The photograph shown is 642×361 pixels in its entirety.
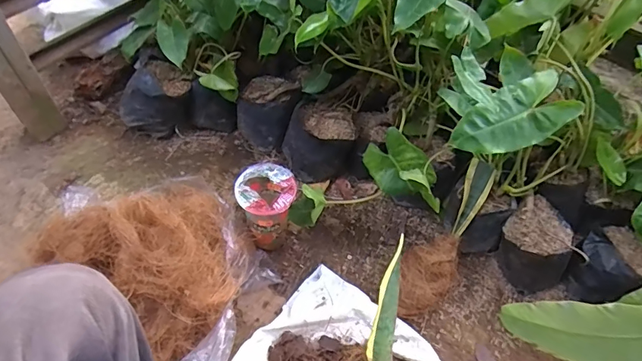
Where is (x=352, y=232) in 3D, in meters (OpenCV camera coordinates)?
(0.059, 0.097, 0.802)

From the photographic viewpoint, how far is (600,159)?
2.131ft

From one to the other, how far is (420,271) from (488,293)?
159 millimetres

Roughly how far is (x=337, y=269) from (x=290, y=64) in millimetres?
419

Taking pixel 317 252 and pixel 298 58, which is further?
pixel 298 58

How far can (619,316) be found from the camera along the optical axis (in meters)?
0.458

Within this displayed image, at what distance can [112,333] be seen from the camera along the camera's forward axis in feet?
1.104

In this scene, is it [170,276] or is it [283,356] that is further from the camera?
[283,356]

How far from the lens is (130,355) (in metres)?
0.364

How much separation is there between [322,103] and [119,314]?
543mm

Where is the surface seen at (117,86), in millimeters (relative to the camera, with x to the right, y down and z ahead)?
(-442, -203, 932)

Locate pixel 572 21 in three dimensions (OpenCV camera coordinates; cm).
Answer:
(42.2, -26.8, 72.1)

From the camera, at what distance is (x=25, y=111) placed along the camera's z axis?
809mm

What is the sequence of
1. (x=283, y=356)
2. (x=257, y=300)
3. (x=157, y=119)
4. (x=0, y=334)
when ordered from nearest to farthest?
(x=0, y=334) < (x=283, y=356) < (x=257, y=300) < (x=157, y=119)

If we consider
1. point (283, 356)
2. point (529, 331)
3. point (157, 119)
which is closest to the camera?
point (529, 331)

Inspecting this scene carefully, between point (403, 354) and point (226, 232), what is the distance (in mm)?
329

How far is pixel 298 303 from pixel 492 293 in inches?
13.14

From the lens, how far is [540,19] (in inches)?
24.52

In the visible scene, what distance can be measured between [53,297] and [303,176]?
56.6 cm

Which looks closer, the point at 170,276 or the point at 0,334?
the point at 0,334

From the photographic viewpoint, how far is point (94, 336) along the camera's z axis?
1.020 feet

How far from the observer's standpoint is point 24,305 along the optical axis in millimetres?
297

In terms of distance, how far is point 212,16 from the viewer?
784 millimetres
